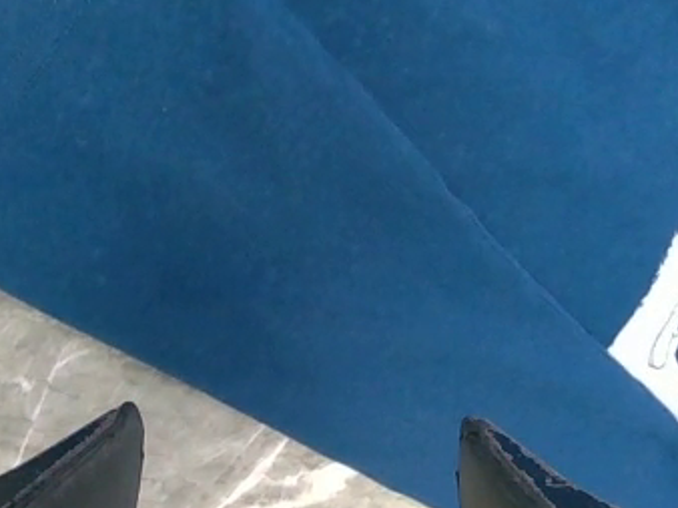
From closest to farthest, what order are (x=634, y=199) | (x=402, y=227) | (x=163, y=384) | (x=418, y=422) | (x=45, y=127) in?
(x=45, y=127) < (x=163, y=384) < (x=402, y=227) < (x=418, y=422) < (x=634, y=199)

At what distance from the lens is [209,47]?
0.774ft

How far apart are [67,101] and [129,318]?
0.066m

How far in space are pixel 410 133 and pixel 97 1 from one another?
4.22 inches

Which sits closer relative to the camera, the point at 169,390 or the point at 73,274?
the point at 73,274

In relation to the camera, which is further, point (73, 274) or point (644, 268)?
point (644, 268)

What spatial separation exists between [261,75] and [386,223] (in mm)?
65

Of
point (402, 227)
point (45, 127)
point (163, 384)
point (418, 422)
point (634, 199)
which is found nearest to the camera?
point (45, 127)

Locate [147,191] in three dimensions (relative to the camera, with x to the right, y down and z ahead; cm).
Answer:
(-5.7, -1.8, 23.6)

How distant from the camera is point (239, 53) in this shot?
24.0cm

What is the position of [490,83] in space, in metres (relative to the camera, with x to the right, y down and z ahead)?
(0.053, -0.059, 0.282)

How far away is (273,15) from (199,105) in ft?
0.115

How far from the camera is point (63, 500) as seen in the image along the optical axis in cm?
10.2

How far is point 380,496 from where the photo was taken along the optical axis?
302 mm

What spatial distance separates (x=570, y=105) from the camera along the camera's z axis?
0.980ft

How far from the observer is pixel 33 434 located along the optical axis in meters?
0.238

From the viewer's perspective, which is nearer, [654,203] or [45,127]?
[45,127]

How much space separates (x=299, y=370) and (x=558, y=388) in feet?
0.394

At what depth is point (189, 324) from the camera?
0.818ft

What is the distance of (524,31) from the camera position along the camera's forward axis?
28.3 centimetres

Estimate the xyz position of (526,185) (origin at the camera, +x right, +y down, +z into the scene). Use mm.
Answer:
(70, -25, 297)

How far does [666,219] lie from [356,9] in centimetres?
16.6

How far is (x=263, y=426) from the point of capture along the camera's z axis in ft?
0.894
